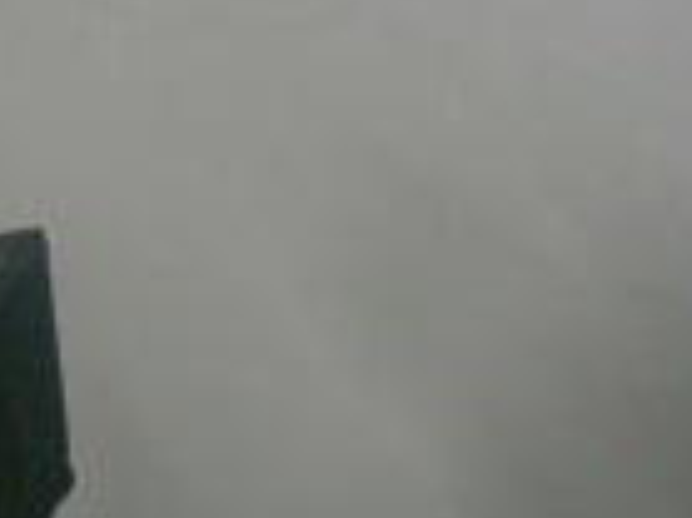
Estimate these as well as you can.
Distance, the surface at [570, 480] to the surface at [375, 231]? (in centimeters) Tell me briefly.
Close to 4.1 centimeters.
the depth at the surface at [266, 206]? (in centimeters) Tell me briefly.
That's 14.9 centimeters.
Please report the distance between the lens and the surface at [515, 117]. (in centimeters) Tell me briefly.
That's 14.3 centimeters.
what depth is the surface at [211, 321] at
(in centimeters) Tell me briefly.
14.6 centimeters or so.
